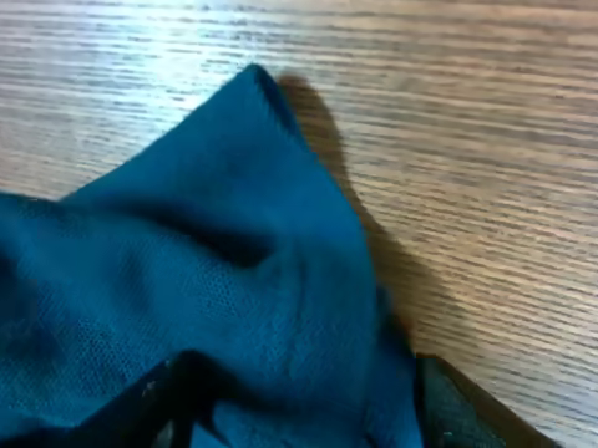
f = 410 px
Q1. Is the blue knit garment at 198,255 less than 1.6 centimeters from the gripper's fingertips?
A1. No

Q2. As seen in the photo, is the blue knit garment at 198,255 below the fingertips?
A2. No

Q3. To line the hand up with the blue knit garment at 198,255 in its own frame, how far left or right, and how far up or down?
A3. 2.8 centimeters to the left, 2.3 centimeters up

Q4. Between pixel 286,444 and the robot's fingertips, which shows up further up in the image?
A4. The robot's fingertips

